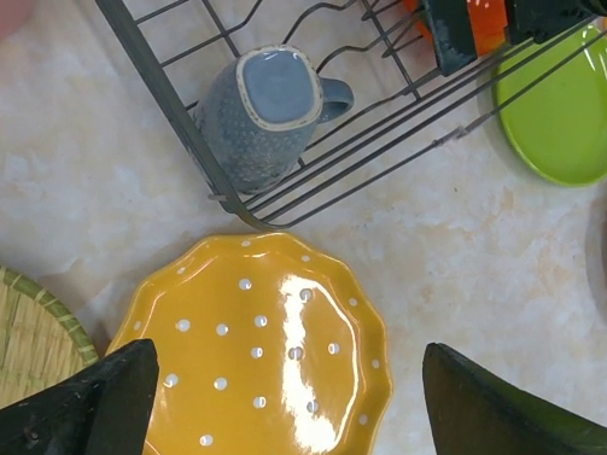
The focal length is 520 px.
Q: Assess: does a 9 centimeters forward motion of the gripper take the fingertips past the dotted yellow plate at (257, 316)?
A: no
Q: On screen, must the dotted yellow plate at (257, 316) move down or up to reach the grey mug?
A: up
Q: Based on the image, should the gripper go left or right to retreat from the dotted yellow plate at (257, 316)?
A: right
Q: Along the gripper's pointing axis, does a displacement of 11 centimeters leave the fingertips short of the plane level with the grey mug?
A: yes
